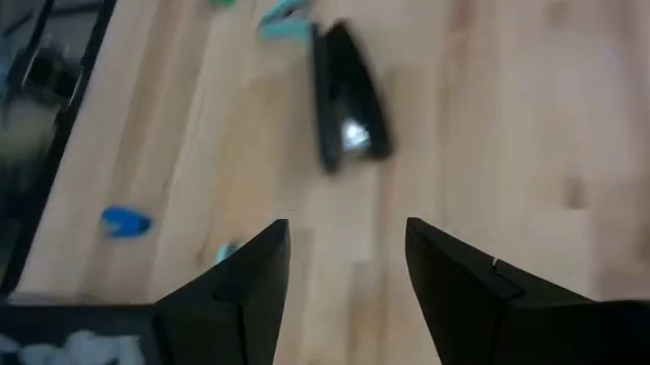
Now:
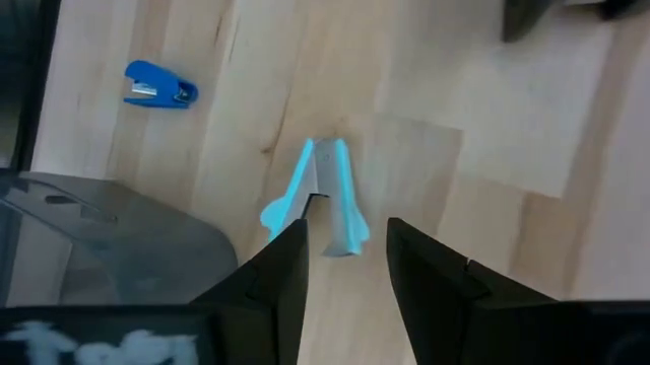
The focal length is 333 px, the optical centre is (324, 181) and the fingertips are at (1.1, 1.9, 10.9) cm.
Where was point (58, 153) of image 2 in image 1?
[41, 277]
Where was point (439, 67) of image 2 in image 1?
[296, 193]
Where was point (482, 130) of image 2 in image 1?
[324, 228]
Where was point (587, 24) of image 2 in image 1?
[368, 164]
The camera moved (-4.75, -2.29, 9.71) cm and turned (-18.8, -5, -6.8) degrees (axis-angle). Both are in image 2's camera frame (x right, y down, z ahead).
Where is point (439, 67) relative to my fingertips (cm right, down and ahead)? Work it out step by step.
Same point in image 1: (296, 193)
Lens distortion: small
With the camera's turn undone = (296, 193) rotated by (18.8, 5, 6.8) degrees = (330, 79)
Disparity in x = 330 - 439 = -109 px
Pixels from centre = 330 - 324 = 6 px
Depth = (focal length · move right - pixels from centre · move ahead) / disparity = (333 · (-4.75) - 6 · 9.71) / (-109) = (-1581.75 - 58.26) / (-109) = -1640.01 / (-109) = 15.0 cm
Right of the camera = (x - centre x) · depth / focal length = (439 - 324) · 15.0 / 333 = 5.2 cm
Down from the camera = (y - centre y) · depth / focal length = (67 - 181) · 15.0 / 333 = -5.1 cm
Offset = (right, down, depth) - fingertips = (5.2, -5.1, 15.0) - (1.1, 1.9, 10.9) = (4.1, -7.0, 4.1) cm
Between the fingers? no
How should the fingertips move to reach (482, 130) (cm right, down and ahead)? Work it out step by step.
Same point in image 1: (324, 228)
Lens distortion: small
With the camera's turn undone = (324, 228) rotated by (18.8, 5, 6.8) degrees = (354, 119)
Disparity in x = 354 - 482 = -128 px
Pixels from centre = 354 - 324 = 30 px
Depth = (focal length · move right - pixels from centre · move ahead) / disparity = (333 · (-4.75) - 30 · 9.71) / (-128) = (-1581.75 - 291.3) / (-128) = -1873.05 / (-128) = 14.6 cm
Right of the camera = (x - centre x) · depth / focal length = (482 - 324) · 14.6 / 333 = 6.9 cm
Down from the camera = (y - centre y) · depth / focal length = (130 - 181) · 14.6 / 333 = -2.2 cm
Offset = (right, down, depth) - fingertips = (6.9, -2.2, 14.6) - (1.1, 1.9, 10.9) = (5.8, -4.1, 3.7) cm
Between the fingers? no
